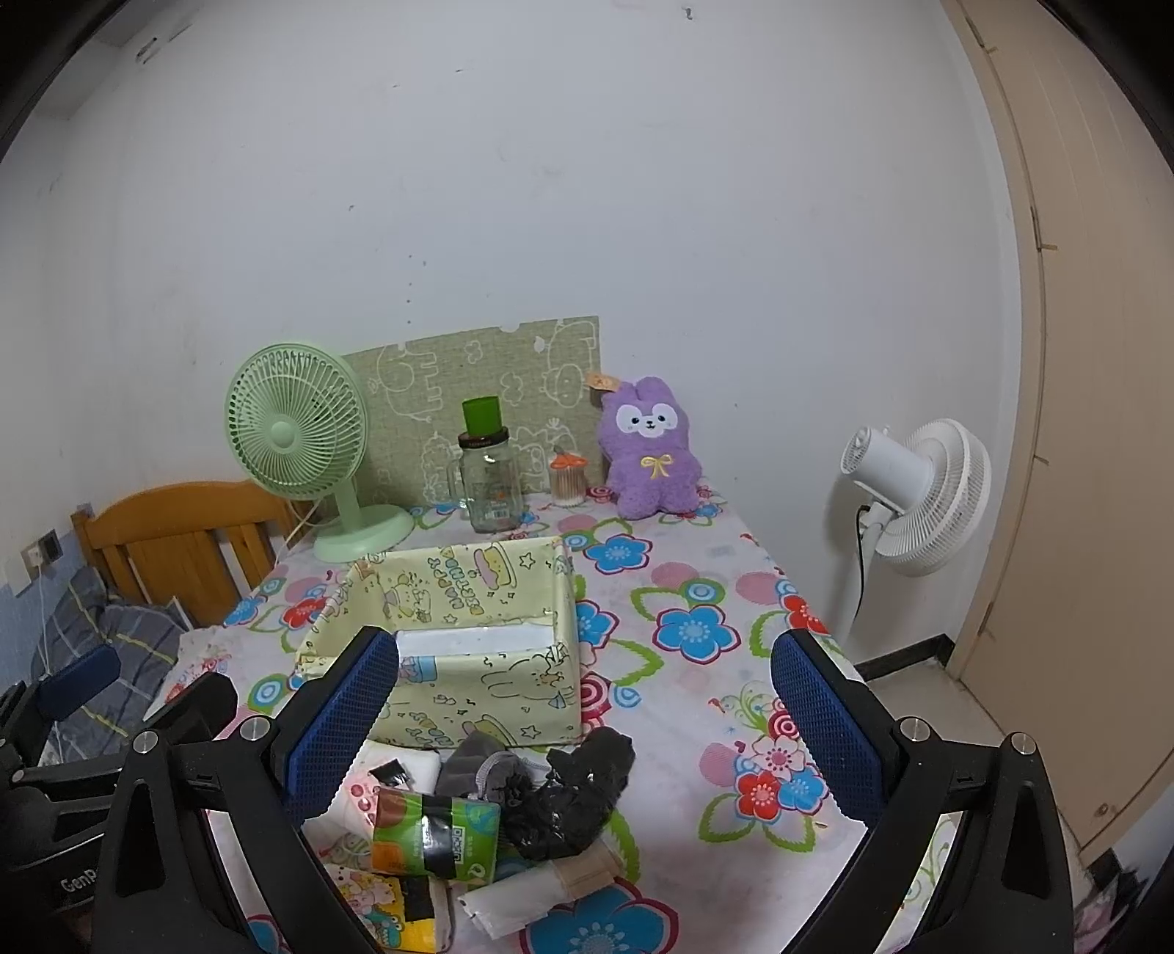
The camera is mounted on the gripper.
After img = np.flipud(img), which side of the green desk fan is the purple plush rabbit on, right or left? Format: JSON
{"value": "right"}
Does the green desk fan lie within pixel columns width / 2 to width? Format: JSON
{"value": "no"}
